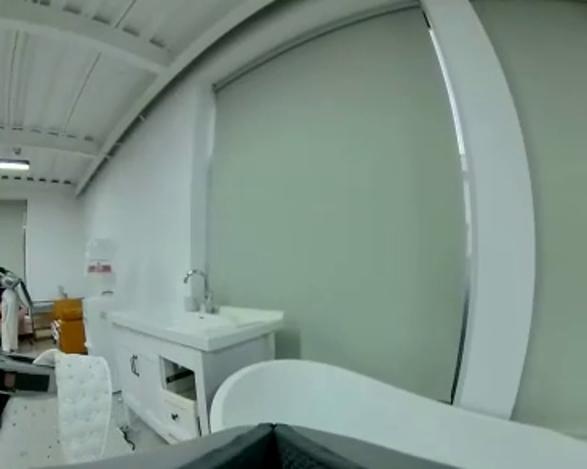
Find the distance between the point at (149, 269) and the camera. (Unit: metres) No need to be exact.
=> 1.9 m
Tell me the distance from the camera to the point at (109, 277). (Unit: metres) No need to be exact.
=> 1.7 m
In this picture, how far from the camera is the point at (293, 309) (metres)? No need to be exact.
=> 1.3 m
Which is at less depth: the point at (104, 151) or the point at (471, 165)?
=> the point at (471, 165)
Say the depth of the point at (127, 183). (Unit: metres) No need to be exact.
=> 2.4 m
The point at (224, 144): less than 3.3 m from camera? True or false?
=> true
